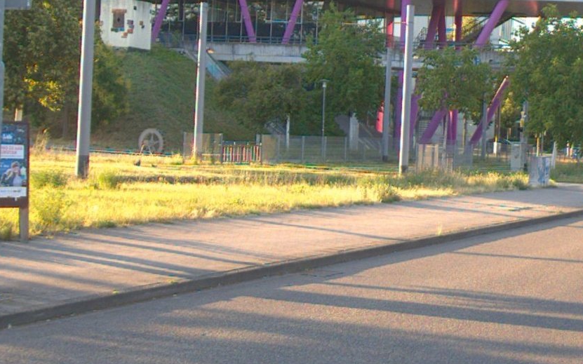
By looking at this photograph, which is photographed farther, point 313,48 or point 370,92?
point 313,48

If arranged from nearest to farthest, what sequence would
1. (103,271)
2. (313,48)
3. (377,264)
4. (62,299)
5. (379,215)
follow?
1. (62,299)
2. (103,271)
3. (377,264)
4. (379,215)
5. (313,48)

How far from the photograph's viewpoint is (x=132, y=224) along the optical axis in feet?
53.5

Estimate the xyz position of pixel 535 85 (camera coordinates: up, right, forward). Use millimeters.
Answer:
(4611, 12326, 56450)

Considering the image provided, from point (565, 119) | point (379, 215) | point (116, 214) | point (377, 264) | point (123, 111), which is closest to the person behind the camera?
point (377, 264)

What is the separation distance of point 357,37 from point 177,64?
1295 cm

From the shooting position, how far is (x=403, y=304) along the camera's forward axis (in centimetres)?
1073

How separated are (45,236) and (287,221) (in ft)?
16.9

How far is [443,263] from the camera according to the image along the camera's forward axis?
14.4m

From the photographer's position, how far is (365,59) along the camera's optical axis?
66.0 meters

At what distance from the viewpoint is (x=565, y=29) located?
5357 centimetres

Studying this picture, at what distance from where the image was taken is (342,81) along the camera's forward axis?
6574cm

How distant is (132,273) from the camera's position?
11.6 meters

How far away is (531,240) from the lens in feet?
60.5

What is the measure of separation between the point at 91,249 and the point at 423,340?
223 inches

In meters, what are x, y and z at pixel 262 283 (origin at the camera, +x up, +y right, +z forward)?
(-1.02, -0.31, 12.08)

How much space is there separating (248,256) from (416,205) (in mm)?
10743

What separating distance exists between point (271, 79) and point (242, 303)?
165 feet

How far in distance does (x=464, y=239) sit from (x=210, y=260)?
6.46m

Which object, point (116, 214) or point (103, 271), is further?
point (116, 214)

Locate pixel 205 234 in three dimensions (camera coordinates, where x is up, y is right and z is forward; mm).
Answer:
(-668, -1147, 15467)

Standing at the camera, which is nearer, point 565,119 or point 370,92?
point 565,119

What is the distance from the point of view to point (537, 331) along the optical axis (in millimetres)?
9363
